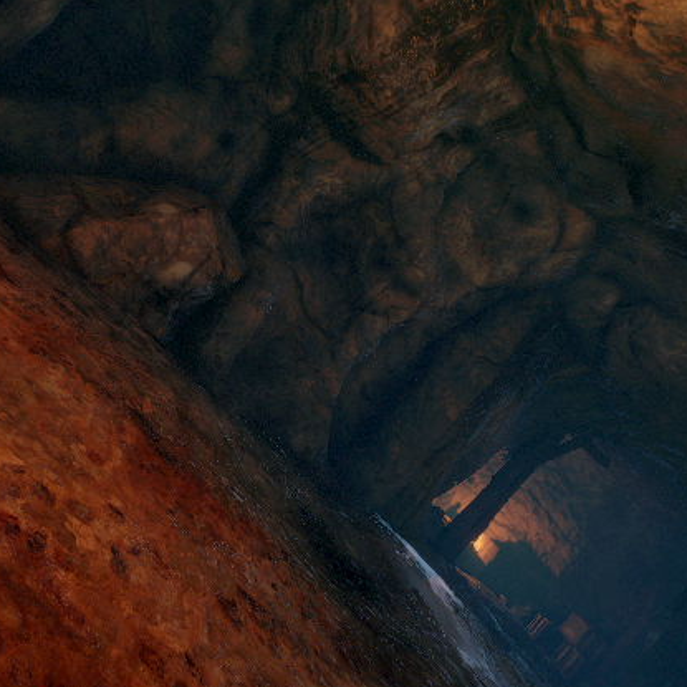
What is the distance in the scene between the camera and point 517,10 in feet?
16.7

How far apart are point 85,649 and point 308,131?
609 centimetres

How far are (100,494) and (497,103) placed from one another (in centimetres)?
586

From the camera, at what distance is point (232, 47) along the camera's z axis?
6246 millimetres

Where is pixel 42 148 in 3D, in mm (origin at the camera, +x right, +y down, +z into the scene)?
(-3040, -1970, 4881)

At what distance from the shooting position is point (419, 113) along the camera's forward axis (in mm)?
5652

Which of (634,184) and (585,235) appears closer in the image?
(634,184)

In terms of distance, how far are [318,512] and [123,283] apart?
2.62m

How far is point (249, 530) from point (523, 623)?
15.4 meters

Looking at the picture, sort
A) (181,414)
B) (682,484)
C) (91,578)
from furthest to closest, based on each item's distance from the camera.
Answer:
(682,484) > (181,414) > (91,578)

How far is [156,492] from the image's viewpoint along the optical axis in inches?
89.9

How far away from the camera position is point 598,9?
4092 millimetres

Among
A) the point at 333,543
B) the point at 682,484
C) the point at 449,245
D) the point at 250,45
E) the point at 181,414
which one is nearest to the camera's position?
the point at 181,414

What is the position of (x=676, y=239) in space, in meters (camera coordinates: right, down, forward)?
(3.96, -1.30, 6.62)

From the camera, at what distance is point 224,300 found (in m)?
5.78

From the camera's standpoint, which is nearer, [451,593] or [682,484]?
[451,593]

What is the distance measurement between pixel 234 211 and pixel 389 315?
8.53 ft

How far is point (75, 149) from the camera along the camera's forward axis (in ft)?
16.7

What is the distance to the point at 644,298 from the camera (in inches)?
333

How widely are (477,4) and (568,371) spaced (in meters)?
6.69

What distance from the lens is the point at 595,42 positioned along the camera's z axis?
171 inches

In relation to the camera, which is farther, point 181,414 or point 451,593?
point 451,593

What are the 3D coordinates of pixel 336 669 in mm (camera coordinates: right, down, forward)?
(-45, 1367, 2475)
